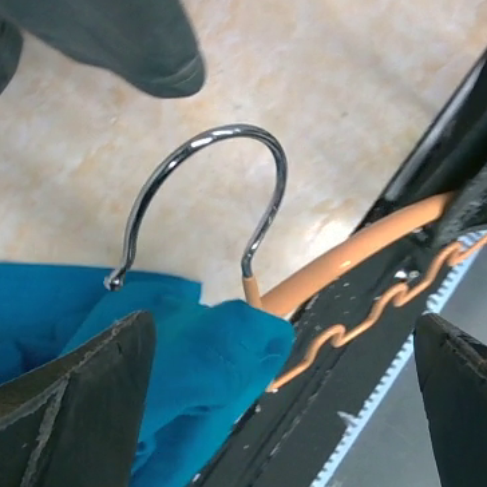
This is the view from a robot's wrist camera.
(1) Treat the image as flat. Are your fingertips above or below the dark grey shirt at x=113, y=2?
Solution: below
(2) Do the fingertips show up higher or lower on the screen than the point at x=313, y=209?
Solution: lower
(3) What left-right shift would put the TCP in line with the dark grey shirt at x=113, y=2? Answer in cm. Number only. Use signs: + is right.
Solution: -7.6
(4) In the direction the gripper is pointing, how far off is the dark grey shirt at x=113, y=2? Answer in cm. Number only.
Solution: 15.0
